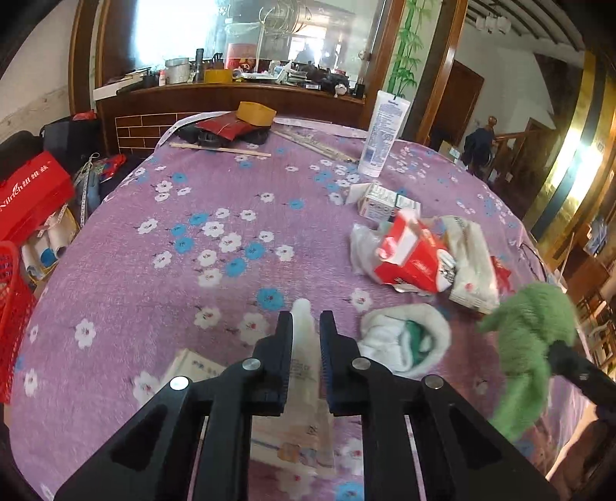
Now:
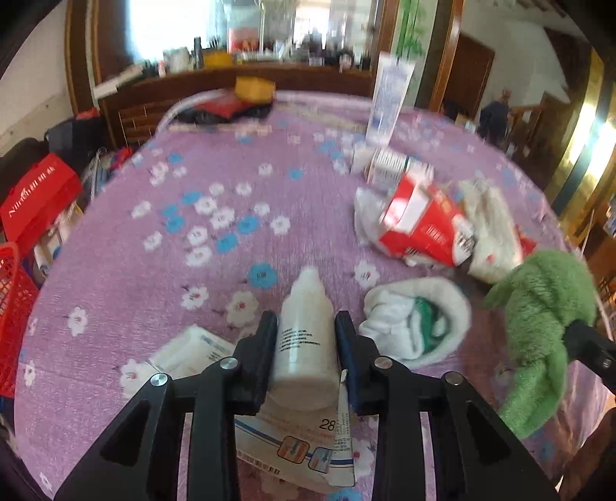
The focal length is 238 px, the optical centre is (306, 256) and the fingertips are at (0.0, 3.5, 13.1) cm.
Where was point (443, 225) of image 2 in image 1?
[429, 258]
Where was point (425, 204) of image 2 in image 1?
[414, 240]
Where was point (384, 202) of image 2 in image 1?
[378, 239]
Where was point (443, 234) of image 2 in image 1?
[429, 266]
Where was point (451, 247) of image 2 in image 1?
[435, 276]
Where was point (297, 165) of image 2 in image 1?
[297, 195]
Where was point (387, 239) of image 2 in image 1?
[380, 271]
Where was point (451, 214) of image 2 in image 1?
[436, 248]
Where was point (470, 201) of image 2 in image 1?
[452, 235]
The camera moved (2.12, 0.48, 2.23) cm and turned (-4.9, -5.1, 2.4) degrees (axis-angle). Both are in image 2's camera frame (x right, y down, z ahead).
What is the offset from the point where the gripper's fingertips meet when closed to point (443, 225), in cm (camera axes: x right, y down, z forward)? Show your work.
Same point in image 1: (429, 258)
Lens distortion: too large to triangulate
Estimated depth: about 16.0 cm
Right of the camera: about 10.6 cm
Down from the camera: about -2.4 cm
From the fingertips = (right, down, depth) - fingertips = (10.6, -2.4, 16.0) - (0.0, 3.5, 13.1) = (10.6, -5.9, 2.9) cm
Between the fingers? no
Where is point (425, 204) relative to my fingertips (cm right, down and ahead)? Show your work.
Same point in image 1: (414, 240)
Lens distortion: too large to triangulate
Estimated depth: about 16.0 cm
Right of the camera: about 9.0 cm
Down from the camera: about -3.9 cm
From the fingertips = (right, down, depth) - fingertips = (9.0, -3.9, 16.0) - (0.0, 3.5, 13.1) = (9.0, -7.4, 2.9) cm
Between the fingers? no
